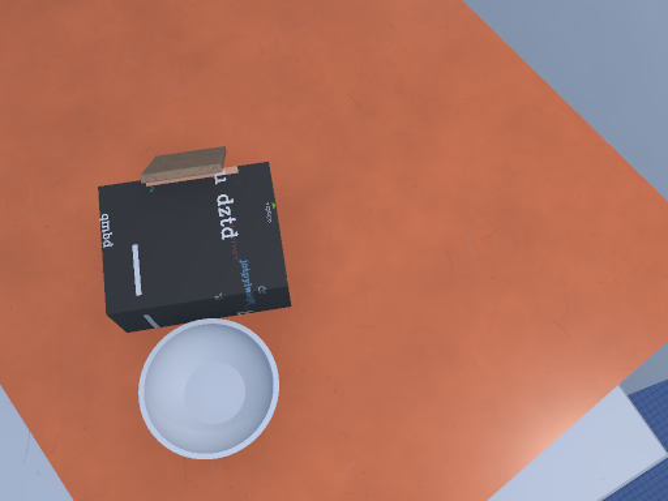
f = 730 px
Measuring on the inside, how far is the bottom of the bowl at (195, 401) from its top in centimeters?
2.4 cm

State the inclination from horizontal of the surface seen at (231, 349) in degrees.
38 deg

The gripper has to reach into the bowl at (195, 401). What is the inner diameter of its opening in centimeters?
8.1 cm

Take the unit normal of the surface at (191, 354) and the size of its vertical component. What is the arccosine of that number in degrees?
37 deg

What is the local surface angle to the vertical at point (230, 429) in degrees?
56 deg

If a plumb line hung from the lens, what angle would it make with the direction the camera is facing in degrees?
20 deg

